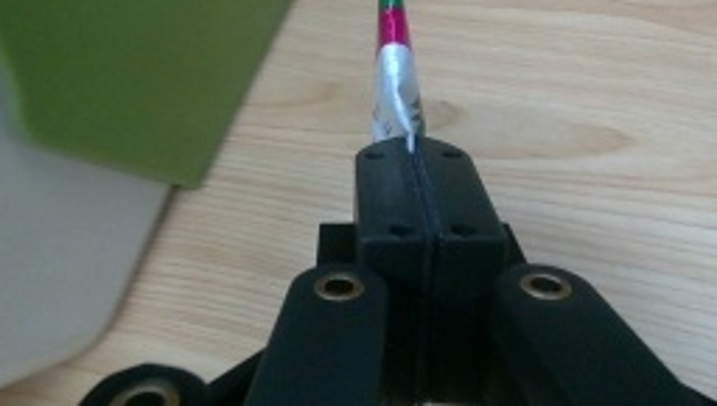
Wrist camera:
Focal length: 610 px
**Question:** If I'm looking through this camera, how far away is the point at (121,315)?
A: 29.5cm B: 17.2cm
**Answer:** B

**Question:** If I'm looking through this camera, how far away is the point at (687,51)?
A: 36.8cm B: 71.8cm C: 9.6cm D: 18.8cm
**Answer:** D

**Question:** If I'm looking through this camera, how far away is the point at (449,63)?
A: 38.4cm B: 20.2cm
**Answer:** B

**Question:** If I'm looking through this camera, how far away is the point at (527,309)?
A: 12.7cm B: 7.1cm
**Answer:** B

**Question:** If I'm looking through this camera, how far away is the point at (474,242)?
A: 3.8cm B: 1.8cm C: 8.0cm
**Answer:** C

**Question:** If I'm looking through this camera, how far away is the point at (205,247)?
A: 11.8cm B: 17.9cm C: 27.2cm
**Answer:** B

